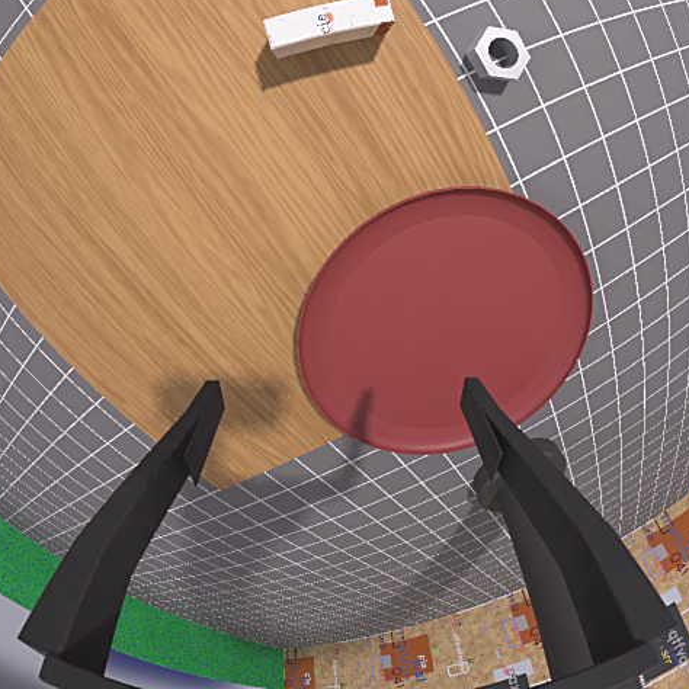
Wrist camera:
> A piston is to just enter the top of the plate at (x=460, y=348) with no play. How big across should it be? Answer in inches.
7.5
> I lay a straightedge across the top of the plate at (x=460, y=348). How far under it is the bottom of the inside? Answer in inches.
0.4
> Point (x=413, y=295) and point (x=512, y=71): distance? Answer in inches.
5.2
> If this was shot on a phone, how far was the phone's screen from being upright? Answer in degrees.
57
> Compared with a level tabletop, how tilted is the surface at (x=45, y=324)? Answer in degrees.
0
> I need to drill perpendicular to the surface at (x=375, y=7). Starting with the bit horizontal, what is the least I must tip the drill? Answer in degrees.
90
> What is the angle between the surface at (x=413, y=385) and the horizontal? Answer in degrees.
0
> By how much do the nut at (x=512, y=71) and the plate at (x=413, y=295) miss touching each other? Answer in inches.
2.2
